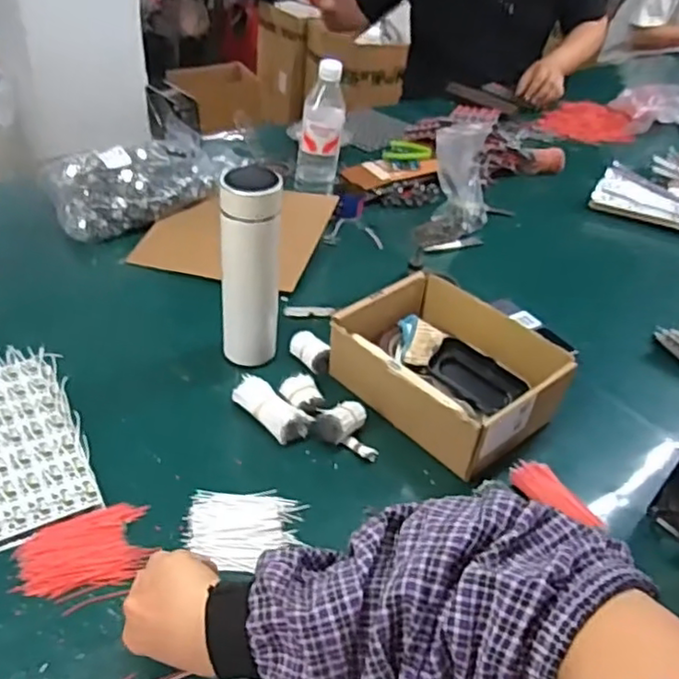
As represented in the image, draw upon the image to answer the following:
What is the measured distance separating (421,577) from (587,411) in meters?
0.51

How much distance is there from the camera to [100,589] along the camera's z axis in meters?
0.53

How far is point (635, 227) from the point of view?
126.8 cm

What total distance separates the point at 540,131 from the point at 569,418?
3.535 feet

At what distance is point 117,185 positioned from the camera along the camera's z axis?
3.324 feet

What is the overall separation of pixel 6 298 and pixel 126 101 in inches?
63.20

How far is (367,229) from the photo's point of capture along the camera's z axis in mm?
1106

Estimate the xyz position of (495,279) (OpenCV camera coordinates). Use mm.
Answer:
(245, -90, 1081)

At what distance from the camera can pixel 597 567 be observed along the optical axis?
13.30 inches

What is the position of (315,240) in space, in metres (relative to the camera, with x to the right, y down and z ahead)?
(-0.040, -0.144, 0.990)

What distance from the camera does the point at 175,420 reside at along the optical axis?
708 millimetres

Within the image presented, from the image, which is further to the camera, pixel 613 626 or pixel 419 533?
pixel 419 533

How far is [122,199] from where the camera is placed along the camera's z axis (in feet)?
3.30

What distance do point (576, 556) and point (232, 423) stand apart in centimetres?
44.5

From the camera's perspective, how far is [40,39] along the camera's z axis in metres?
2.06

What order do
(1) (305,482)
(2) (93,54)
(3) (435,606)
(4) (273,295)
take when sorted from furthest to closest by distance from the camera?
(2) (93,54), (4) (273,295), (1) (305,482), (3) (435,606)

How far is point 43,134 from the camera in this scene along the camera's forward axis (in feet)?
7.41

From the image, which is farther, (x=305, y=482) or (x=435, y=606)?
(x=305, y=482)

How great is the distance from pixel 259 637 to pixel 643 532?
1.582ft

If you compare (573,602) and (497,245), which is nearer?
(573,602)

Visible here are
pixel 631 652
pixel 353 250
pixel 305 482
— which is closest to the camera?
pixel 631 652

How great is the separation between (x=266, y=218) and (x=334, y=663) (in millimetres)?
459

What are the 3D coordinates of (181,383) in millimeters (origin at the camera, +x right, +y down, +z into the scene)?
(-193, 55, 762)
